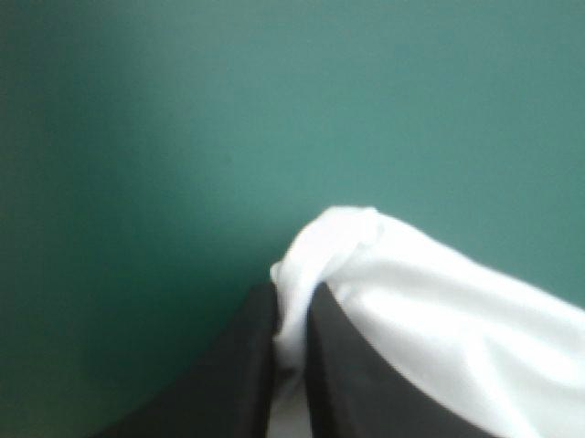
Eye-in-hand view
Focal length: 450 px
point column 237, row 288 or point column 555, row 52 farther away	point column 555, row 52
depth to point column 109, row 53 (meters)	0.144
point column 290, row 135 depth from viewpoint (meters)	0.144
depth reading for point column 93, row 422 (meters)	0.127
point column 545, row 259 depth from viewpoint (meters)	0.145
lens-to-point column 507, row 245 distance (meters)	0.144
